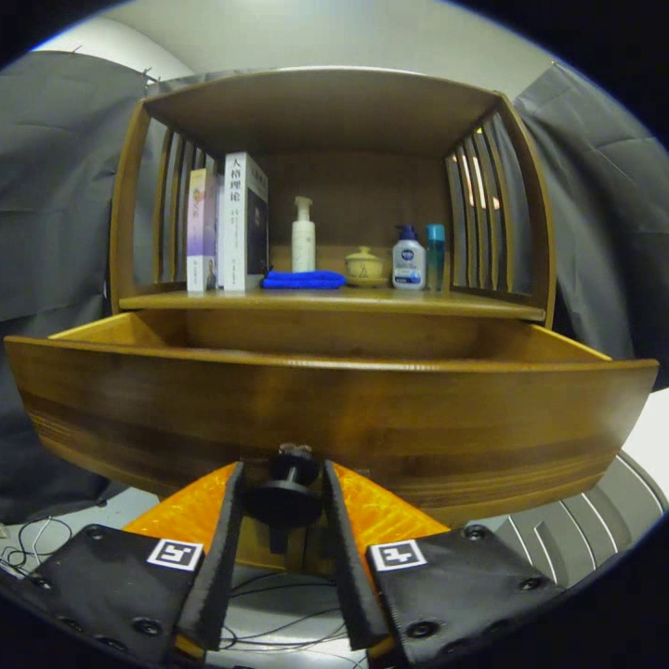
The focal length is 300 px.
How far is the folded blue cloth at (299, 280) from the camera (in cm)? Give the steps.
Real size ≈ 13.8 cm
Edges: (263, 280), (346, 280)
Apparent size = 346 − 263 = 83 px
Distance = focal length × real size ÷ apparent size = 300 × 13.8 ÷ 83 = 49.9 cm
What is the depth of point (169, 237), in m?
0.466
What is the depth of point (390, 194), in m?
0.570
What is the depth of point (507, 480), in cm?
14.5
